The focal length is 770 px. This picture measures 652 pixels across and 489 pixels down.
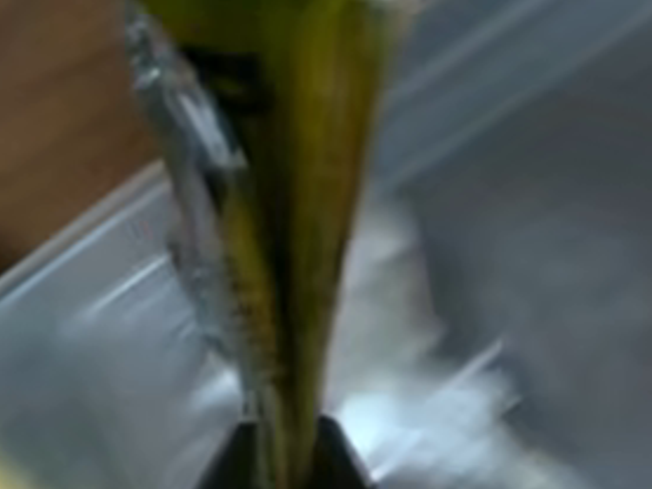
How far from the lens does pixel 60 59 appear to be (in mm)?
261

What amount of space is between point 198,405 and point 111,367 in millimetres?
32

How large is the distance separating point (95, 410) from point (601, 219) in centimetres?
16.3

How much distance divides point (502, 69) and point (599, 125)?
32 millimetres

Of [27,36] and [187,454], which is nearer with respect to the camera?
[187,454]

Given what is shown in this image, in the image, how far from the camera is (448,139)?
0.760ft

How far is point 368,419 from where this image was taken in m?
0.227

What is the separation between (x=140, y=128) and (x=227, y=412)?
3.86 inches

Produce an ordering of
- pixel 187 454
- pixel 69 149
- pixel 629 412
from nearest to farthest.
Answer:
pixel 629 412, pixel 187 454, pixel 69 149

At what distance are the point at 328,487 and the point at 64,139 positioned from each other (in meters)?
0.210

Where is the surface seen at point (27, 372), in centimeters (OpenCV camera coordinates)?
(-9.9, 4.2, 24.7)

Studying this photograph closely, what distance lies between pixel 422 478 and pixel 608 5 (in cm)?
14.7

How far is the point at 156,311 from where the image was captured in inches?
9.47

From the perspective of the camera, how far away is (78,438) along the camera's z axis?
24.1cm

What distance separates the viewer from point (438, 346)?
8.90 inches

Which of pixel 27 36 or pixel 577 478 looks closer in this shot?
pixel 577 478

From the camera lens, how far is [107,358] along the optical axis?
242 millimetres

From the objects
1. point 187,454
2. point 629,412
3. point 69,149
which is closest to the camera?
point 629,412

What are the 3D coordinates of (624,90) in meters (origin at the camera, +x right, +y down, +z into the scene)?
(0.085, -0.044, 0.223)

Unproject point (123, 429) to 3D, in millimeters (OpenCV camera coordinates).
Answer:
(-64, 58, 239)

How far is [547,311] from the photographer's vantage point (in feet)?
0.726

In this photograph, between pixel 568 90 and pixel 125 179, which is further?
pixel 125 179

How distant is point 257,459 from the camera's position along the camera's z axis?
0.274 ft
